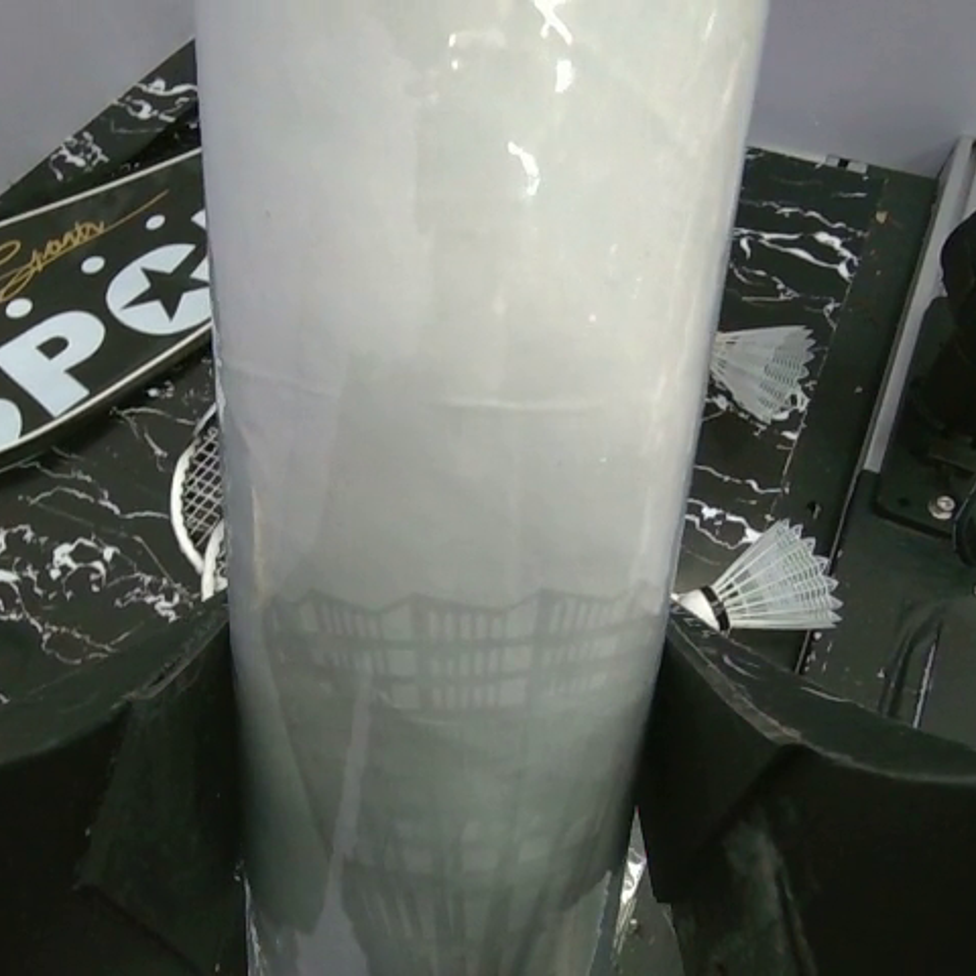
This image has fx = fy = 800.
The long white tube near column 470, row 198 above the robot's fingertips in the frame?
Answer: Yes.
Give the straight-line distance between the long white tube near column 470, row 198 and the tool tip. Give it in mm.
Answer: Looks like 89 mm.
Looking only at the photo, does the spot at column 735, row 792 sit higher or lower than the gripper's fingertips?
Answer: The spot at column 735, row 792 is lower in the photo.
